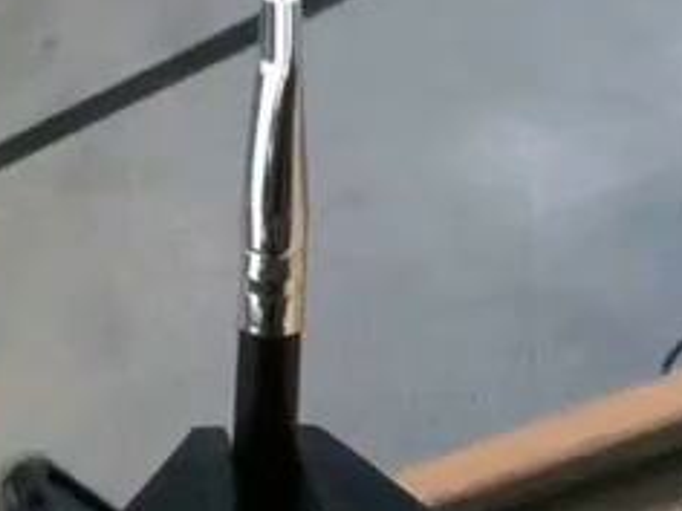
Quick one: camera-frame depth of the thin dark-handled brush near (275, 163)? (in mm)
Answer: Approximately 97 millimeters.
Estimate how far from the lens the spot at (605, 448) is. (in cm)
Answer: Approximately 22.9 centimeters.
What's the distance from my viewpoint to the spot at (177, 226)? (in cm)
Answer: 148.3 centimeters or so.
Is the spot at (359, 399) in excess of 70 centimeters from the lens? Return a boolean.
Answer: True
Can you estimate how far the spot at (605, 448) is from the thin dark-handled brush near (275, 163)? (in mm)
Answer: About 158 millimeters.
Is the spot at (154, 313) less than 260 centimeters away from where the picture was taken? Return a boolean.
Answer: True
